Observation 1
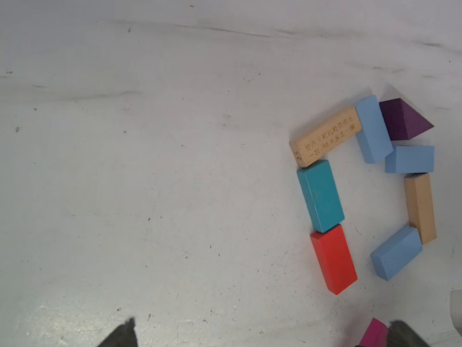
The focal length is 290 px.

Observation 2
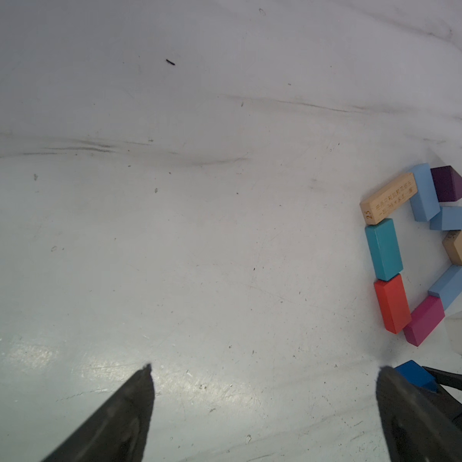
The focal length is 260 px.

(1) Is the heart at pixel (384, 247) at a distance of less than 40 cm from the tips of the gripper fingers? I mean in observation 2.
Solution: yes
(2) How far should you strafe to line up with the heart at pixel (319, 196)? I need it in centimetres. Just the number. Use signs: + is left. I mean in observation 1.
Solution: -8.1
